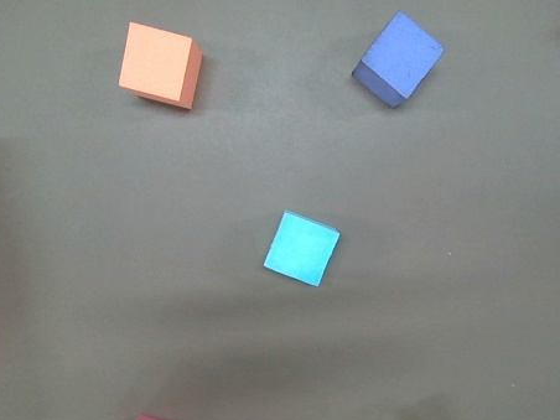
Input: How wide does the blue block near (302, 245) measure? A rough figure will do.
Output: 60 mm.
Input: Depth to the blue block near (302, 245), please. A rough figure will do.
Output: 491 mm.
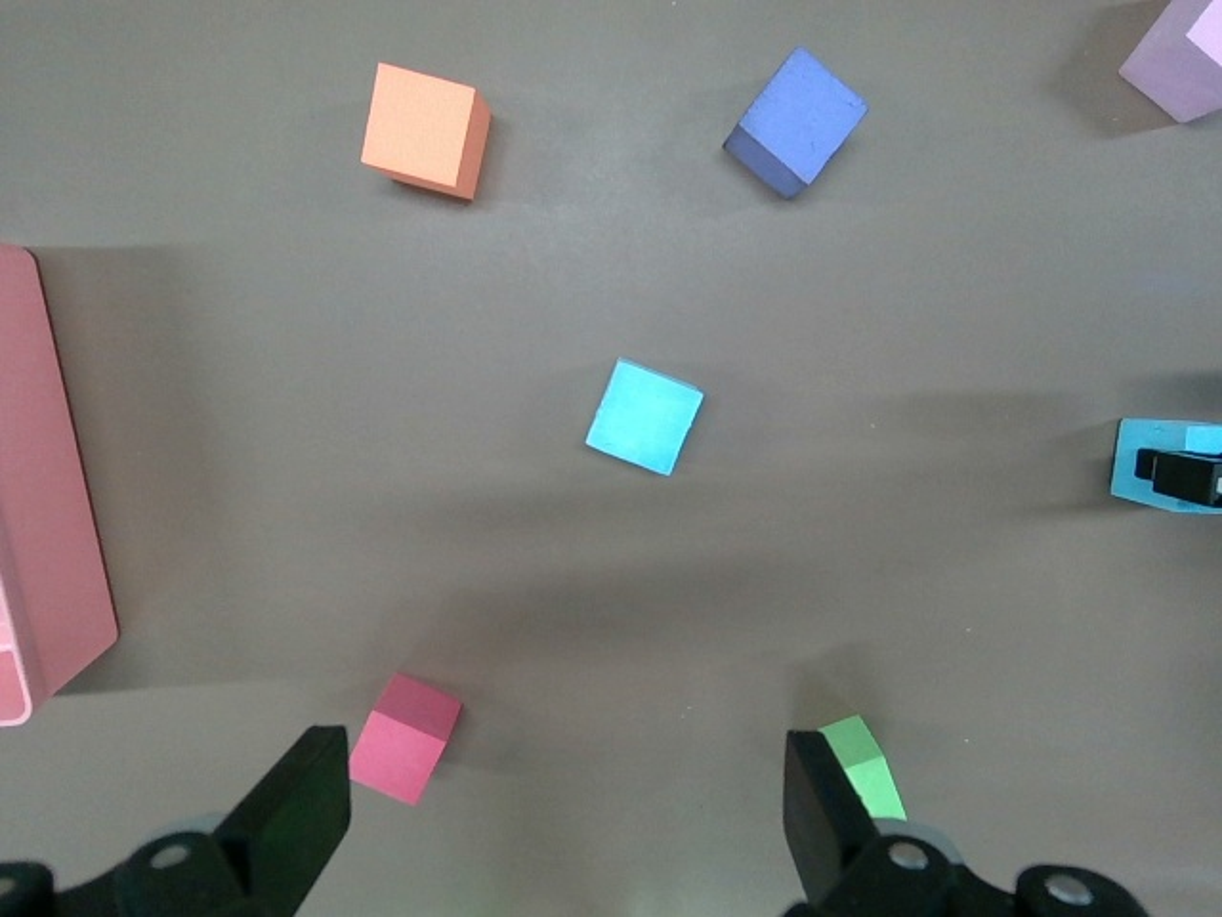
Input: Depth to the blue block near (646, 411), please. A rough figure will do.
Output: 489 mm.
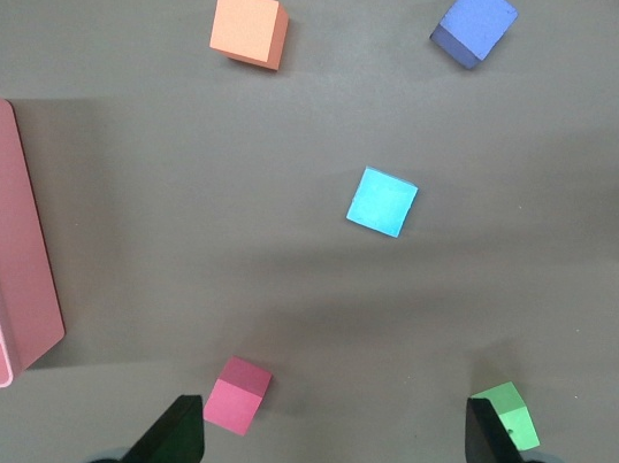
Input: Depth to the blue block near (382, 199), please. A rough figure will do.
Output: 486 mm.
